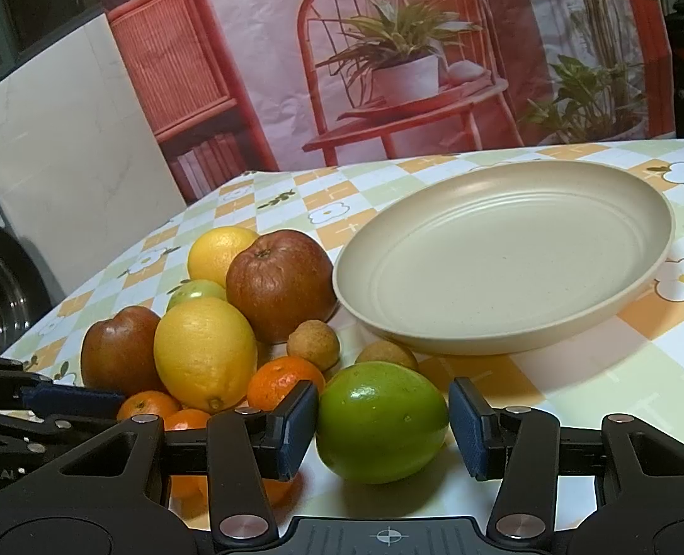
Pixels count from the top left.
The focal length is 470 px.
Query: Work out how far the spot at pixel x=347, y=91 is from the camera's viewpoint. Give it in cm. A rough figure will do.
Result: Roughly 90 centimeters from the viewpoint.
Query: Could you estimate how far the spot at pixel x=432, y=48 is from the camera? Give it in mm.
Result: It's roughly 873 millimeters from the lens.
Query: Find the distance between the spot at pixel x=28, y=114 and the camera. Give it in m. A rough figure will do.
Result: Approximately 1.06 meters.
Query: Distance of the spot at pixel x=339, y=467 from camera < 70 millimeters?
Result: no
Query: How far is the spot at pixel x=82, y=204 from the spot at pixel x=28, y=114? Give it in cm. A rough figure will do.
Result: The distance is about 32 centimeters.
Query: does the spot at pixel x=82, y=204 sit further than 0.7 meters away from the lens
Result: yes
